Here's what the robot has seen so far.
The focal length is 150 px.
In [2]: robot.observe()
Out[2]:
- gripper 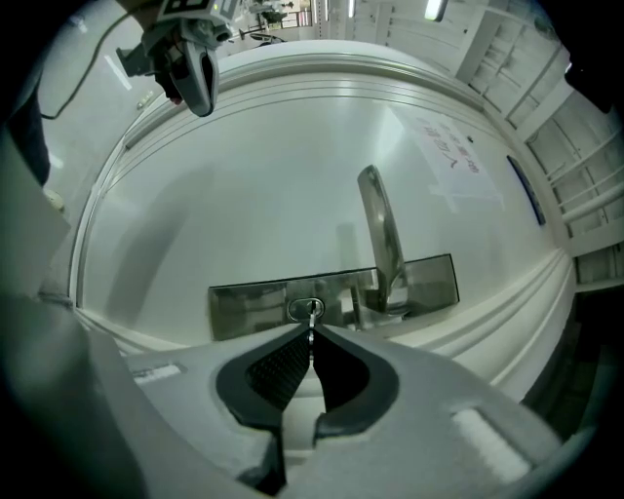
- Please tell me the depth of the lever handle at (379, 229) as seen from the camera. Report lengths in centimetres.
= 11.3
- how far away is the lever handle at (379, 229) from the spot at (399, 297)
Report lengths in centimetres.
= 5.5
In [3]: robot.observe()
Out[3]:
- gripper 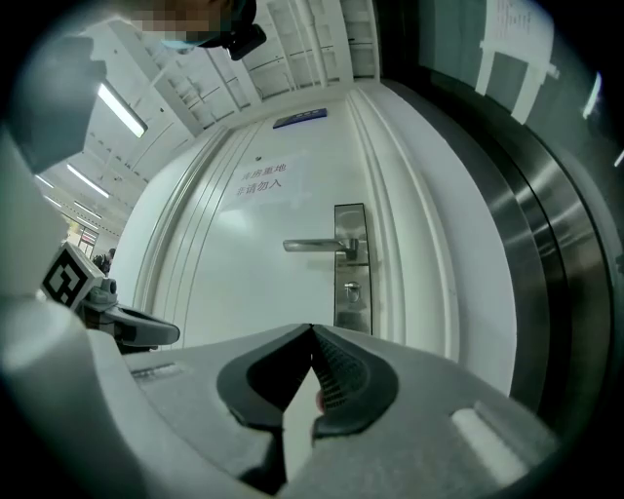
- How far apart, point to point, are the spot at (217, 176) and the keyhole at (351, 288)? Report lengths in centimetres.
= 74.1
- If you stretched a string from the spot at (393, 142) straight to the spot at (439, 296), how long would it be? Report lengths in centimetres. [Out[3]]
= 40.1
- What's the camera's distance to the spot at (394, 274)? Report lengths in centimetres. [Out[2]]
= 10.0
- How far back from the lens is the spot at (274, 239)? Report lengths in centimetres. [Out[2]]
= 18.2
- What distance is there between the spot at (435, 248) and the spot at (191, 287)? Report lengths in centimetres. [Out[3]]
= 62.4
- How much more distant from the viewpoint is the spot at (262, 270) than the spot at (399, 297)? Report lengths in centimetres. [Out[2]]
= 7.5
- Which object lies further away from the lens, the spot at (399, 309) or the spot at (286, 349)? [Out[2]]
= spot at (399, 309)
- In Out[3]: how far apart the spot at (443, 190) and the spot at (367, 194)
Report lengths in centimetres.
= 18.5
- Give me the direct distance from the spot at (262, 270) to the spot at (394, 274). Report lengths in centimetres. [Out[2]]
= 14.1
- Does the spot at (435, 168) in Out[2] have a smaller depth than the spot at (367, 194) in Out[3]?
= Yes
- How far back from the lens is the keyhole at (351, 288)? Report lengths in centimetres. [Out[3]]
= 26.3
